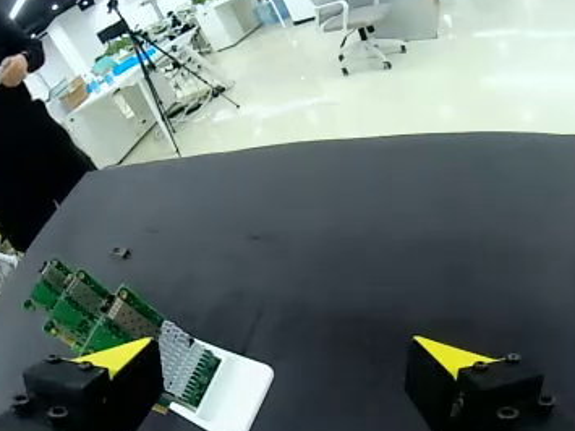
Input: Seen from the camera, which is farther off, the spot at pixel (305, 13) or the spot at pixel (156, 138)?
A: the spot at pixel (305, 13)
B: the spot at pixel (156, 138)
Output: A
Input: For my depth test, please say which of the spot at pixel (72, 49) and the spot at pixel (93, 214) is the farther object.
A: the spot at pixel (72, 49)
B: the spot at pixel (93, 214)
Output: A
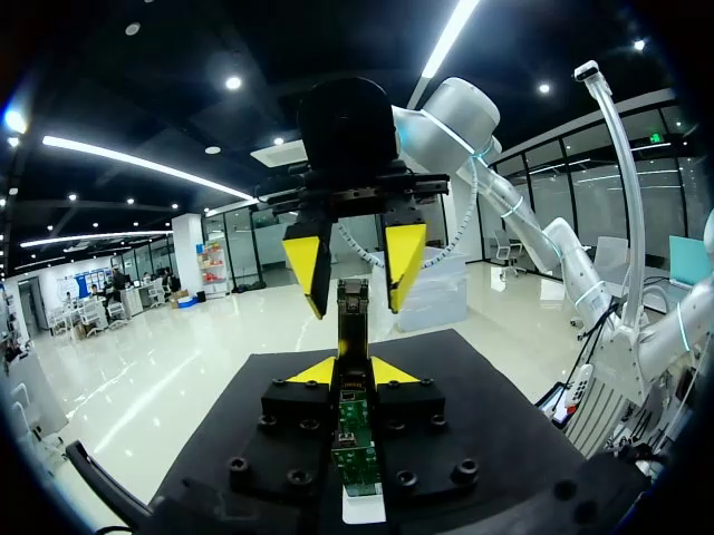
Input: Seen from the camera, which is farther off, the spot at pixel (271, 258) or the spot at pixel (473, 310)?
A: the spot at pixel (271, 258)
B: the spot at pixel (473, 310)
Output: A
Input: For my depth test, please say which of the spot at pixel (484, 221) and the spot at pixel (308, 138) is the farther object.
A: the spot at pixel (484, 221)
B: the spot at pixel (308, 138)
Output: A
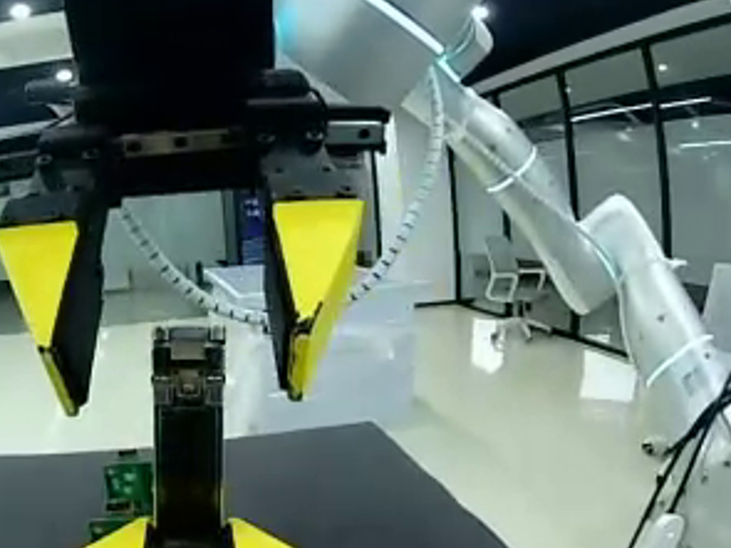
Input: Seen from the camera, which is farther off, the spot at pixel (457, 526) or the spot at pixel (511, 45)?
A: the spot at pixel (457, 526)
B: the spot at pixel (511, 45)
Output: B
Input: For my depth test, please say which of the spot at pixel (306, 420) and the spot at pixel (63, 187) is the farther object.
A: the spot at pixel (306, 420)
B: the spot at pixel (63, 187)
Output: A
